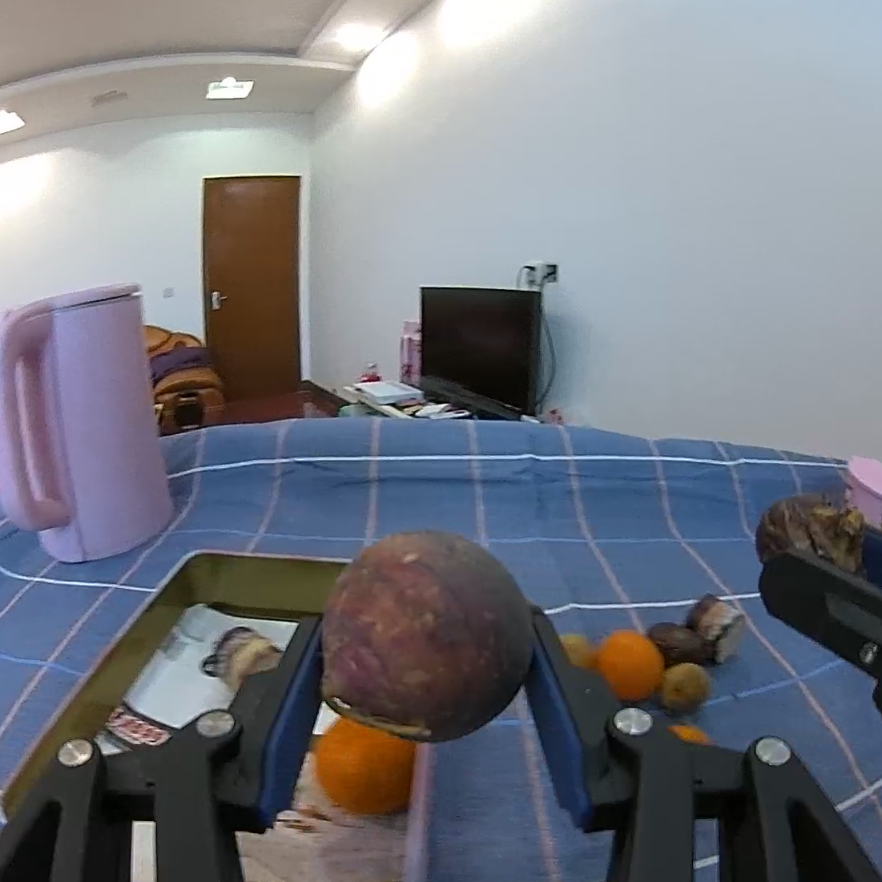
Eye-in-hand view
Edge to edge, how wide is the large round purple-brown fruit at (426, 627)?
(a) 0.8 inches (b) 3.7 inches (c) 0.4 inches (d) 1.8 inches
d
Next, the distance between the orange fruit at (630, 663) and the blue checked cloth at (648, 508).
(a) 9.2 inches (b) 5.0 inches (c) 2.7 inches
a
